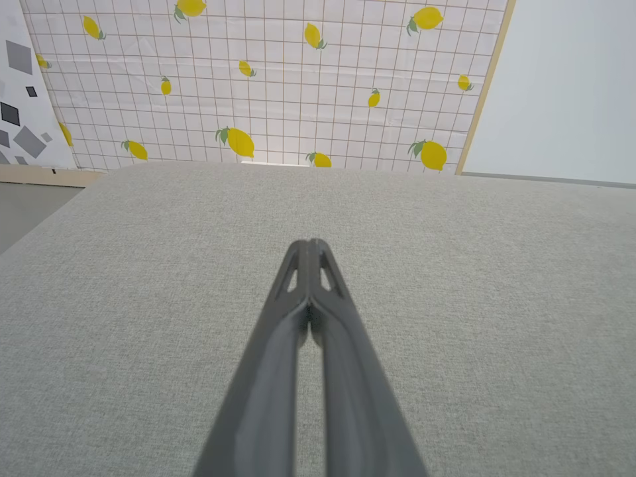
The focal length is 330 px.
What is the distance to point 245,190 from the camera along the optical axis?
41.9 cm

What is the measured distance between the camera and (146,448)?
0.183m

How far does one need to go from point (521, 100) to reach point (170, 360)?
1.232 m

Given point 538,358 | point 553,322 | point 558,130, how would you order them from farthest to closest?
point 558,130 → point 553,322 → point 538,358

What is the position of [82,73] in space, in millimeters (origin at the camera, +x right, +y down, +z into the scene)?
(-678, -477, 849)

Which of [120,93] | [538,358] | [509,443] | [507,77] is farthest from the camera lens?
[507,77]

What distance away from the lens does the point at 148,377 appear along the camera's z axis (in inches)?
8.46

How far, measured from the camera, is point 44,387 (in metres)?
0.205

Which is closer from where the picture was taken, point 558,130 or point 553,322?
point 553,322

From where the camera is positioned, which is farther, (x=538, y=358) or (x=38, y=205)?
(x=38, y=205)

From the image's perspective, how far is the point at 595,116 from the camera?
1.072 m

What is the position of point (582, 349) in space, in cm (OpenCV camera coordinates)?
(20.0, 8.4, 25.4)

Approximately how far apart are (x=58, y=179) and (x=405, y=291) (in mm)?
1284

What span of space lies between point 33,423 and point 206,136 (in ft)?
2.965

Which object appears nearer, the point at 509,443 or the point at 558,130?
the point at 509,443

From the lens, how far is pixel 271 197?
0.402 meters

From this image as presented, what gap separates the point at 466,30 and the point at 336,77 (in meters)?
0.337

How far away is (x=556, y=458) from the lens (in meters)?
0.199

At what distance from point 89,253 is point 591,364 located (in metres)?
0.448

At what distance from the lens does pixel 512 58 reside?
966 millimetres

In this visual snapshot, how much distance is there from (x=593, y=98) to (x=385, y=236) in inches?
45.37

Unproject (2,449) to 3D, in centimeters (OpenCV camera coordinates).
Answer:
(-19.0, 12.9, 17.6)

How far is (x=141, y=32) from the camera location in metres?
0.791
